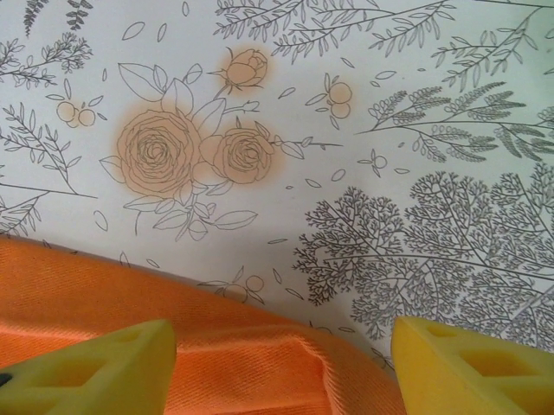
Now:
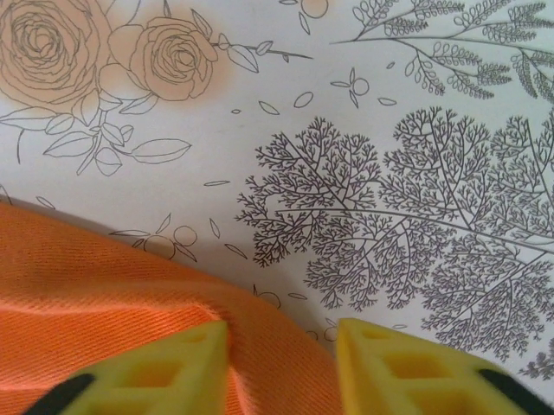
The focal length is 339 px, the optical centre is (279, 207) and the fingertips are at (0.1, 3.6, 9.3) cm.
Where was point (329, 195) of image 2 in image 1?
[364, 245]
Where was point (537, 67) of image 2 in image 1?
[516, 135]
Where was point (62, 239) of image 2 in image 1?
[167, 290]
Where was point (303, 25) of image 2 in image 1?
[333, 124]
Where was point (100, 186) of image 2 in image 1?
[192, 248]
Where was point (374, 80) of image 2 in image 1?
[390, 156]
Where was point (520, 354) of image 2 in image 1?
out of view
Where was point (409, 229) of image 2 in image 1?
[433, 268]
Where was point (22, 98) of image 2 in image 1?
[141, 190]
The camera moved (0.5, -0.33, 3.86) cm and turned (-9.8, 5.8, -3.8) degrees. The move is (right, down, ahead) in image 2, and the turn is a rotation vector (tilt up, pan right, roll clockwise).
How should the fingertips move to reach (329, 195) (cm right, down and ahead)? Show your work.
In image 1: (364, 245)
Lens distortion: small
Corrected for the turn = (364, 245) rotated by (9.8, -5.8, 3.8) degrees = (327, 191)
Disparity in y = 191 - 195 = -4 px, too small to triangulate
Depth ≈ 12.5 cm
Right of the camera = (x - centre x) * depth / focal length = (329 - 279) * 12.5 / 339 = 1.8 cm
Down from the camera = (y - centre y) * depth / focal length = (195 - 207) * 12.5 / 339 = -0.4 cm
Offset = (right, down, depth) - fingertips = (1.8, -0.4, 12.5) - (0.1, 3.6, 9.3) = (1.7, -4.0, 3.2) cm
Between the fingers? no
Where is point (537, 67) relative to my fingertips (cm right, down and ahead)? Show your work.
In image 1: (516, 135)
Lens distortion: small
Corrected for the turn = (516, 135) rotated by (9.8, -5.8, 3.8) degrees = (484, 93)
Disparity in x = 484 - 537 = -53 px
Pixels from centre = 484 - 279 = 205 px
Depth = (focal length * move right - pixels from centre * move ahead) / disparity = (339 * 0.5 - 205 * 3.86) / (-53) = (169.5 - 791.3) / (-53) = -621.8 / (-53) = 11.7 cm
Right of the camera = (x - centre x) * depth / focal length = (537 - 279) * 11.7 / 339 = 8.9 cm
Down from the camera = (y - centre y) * depth / focal length = (67 - 207) * 11.7 / 339 = -4.8 cm
Offset = (right, down, depth) - fingertips = (8.9, -4.8, 11.7) - (0.1, 3.6, 9.3) = (8.8, -8.4, 2.4) cm
Between the fingers? no
